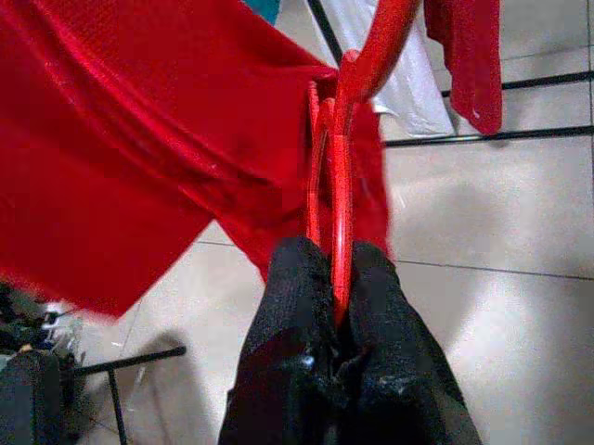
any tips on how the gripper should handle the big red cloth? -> grip it firmly but gently and move slowly so the fabric doesn't snag on the rack.
Point (355, 358) — depth (cm)? Just the number. -> 6.1
Where along the depth axis is point (347, 73), counting from the camera (cm)? Just the number. -> 7.0
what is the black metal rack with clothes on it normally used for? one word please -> drying
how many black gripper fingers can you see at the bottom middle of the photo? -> two fingers
